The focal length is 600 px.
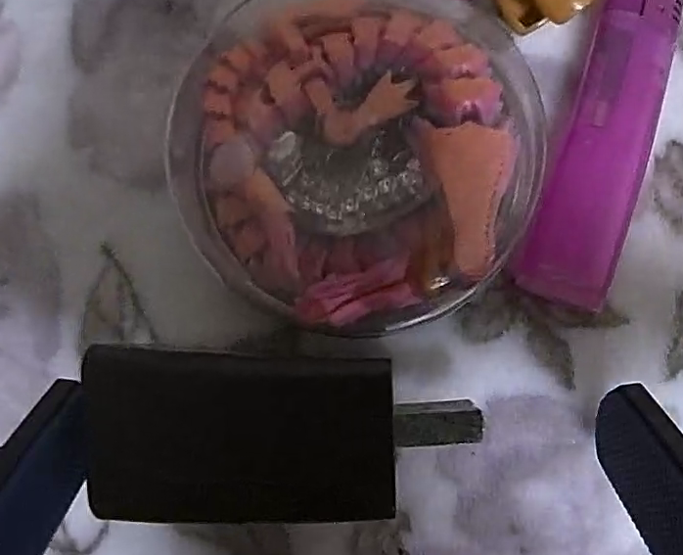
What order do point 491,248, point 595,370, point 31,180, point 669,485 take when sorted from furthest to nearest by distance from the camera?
1. point 31,180
2. point 595,370
3. point 491,248
4. point 669,485

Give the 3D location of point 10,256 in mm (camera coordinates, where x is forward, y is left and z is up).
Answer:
(141, 86, 3)

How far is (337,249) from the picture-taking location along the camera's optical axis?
0.108 m

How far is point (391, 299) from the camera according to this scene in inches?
4.21

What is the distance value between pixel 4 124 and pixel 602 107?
0.501 feet

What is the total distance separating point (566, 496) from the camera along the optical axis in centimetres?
11.9

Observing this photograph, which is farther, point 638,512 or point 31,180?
point 31,180

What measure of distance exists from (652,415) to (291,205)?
75 mm

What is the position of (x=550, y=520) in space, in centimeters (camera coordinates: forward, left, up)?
(11.9, -4.5, -5.4)

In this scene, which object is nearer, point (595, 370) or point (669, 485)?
point (669, 485)

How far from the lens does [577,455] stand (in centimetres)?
11.9

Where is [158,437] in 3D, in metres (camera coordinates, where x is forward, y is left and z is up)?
(0.090, 0.029, -0.026)

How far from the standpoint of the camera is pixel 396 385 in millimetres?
126

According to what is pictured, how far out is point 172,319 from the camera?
0.134 meters

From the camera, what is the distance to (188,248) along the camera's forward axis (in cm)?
13.5

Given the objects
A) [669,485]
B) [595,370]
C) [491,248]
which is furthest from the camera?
[595,370]

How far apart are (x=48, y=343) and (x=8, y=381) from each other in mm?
17

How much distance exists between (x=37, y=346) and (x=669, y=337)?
0.149 meters

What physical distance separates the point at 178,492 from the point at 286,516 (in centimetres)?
1.7

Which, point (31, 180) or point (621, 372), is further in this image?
point (31, 180)

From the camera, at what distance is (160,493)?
0.294 feet

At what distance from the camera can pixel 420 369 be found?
0.412 feet
